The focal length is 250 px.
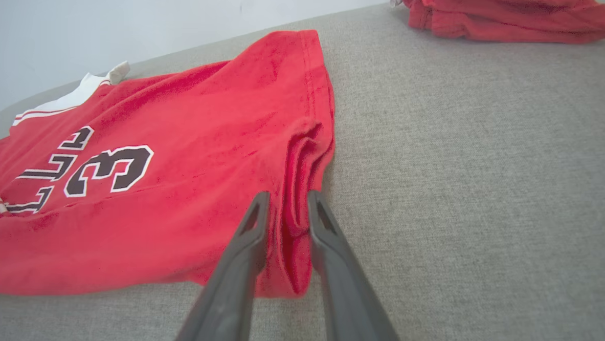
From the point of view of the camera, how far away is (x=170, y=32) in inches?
21.90

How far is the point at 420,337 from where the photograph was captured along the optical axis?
10.5cm

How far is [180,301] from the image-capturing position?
0.434 ft

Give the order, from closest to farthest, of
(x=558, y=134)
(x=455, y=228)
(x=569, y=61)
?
(x=455, y=228)
(x=558, y=134)
(x=569, y=61)

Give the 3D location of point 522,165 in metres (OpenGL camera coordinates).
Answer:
(0.127, 0.003, -0.145)

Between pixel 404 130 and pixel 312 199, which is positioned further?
pixel 404 130

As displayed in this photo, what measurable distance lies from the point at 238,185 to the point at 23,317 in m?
0.167

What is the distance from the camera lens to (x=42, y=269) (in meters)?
0.152

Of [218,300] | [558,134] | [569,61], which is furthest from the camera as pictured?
[569,61]

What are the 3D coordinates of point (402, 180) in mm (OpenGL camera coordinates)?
(60, -6, -153)

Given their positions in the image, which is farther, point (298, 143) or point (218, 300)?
point (298, 143)

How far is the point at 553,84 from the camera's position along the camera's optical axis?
0.183 meters

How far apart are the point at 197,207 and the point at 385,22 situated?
0.289 m

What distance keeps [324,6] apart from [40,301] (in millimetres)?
594

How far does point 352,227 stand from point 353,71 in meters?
0.154

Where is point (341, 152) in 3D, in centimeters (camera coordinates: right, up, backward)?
(2.7, 1.2, -17.5)

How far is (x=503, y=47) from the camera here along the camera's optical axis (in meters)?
0.221

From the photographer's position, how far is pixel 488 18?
0.708 feet

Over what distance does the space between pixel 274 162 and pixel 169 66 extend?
0.971ft

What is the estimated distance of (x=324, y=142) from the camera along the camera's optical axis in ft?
0.557

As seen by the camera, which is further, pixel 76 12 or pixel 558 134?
pixel 76 12

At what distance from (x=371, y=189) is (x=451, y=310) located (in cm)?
7.3

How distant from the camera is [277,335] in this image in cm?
11.6
